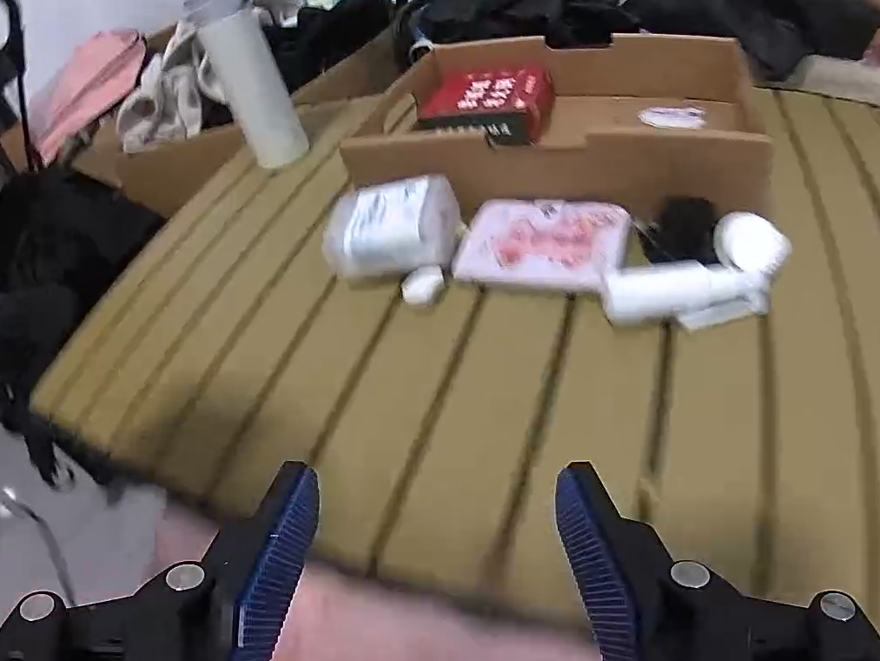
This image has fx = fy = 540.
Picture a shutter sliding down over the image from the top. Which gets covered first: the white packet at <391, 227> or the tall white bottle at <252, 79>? The tall white bottle
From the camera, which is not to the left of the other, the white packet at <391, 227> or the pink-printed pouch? The pink-printed pouch
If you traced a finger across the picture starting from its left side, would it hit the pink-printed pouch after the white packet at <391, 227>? Yes
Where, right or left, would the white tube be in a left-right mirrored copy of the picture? Left
